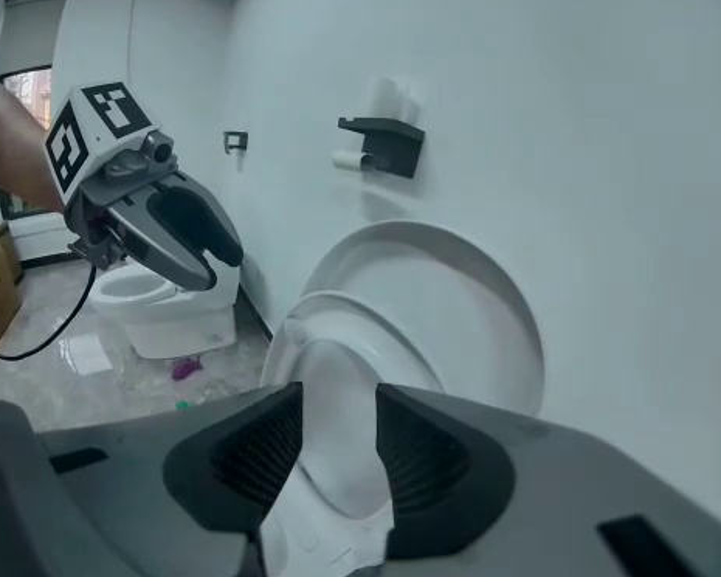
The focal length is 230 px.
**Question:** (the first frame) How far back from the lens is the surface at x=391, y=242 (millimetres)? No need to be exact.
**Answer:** Approximately 294 mm.

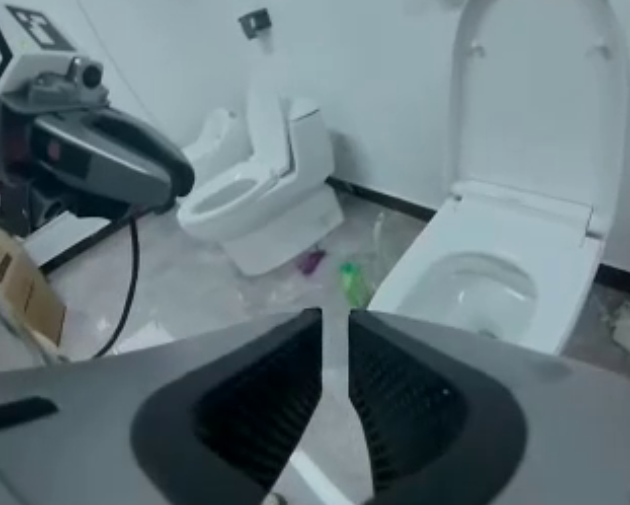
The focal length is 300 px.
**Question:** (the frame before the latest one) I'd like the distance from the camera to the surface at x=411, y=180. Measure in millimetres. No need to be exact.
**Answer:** 476 mm from the camera.

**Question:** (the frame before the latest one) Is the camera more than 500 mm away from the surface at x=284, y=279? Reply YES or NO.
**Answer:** YES

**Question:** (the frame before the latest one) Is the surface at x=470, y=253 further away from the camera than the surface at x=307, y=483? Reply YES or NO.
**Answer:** NO

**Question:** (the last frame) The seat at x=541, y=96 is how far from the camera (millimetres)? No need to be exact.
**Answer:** About 478 mm from the camera.

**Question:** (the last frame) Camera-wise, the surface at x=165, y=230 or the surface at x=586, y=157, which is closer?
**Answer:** the surface at x=586, y=157

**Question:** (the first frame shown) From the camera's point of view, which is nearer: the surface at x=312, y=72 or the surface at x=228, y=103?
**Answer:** The surface at x=312, y=72 is nearer the lens.

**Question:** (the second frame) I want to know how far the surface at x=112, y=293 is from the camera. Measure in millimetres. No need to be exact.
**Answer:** That's 1824 mm.

